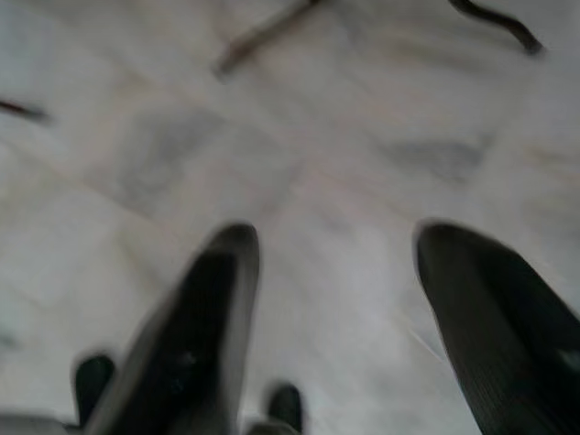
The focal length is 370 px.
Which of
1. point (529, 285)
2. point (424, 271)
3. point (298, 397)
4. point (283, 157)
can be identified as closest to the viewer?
point (529, 285)

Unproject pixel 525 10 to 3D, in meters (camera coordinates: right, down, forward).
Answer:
(0.521, -0.459, 0.805)

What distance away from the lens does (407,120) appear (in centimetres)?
77.0

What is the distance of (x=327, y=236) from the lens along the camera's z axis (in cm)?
69.8

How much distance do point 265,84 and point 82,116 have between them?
0.406m

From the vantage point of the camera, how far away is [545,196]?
0.751 meters

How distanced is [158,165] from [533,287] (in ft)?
2.552

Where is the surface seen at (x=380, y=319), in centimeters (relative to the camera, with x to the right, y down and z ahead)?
(15.6, 17.5, 63.6)

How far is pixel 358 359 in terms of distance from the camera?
0.617m

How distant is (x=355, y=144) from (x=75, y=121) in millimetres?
608

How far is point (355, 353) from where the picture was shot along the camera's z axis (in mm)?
620

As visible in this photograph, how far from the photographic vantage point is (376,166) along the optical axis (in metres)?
0.752

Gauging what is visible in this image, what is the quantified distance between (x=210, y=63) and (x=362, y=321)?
621 millimetres

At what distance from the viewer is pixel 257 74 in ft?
2.604

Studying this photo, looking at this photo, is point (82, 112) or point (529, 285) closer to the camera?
point (529, 285)

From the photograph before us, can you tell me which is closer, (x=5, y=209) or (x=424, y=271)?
(x=424, y=271)

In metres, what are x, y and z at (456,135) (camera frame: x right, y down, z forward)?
(0.349, -0.173, 0.766)

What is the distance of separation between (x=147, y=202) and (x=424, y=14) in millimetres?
727

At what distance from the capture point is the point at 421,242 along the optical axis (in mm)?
99

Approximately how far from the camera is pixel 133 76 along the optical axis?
804 millimetres

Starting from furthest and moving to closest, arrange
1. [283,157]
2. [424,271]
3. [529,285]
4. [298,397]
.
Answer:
[283,157]
[298,397]
[424,271]
[529,285]

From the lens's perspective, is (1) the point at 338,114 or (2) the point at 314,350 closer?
(2) the point at 314,350

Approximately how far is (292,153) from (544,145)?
0.531 m
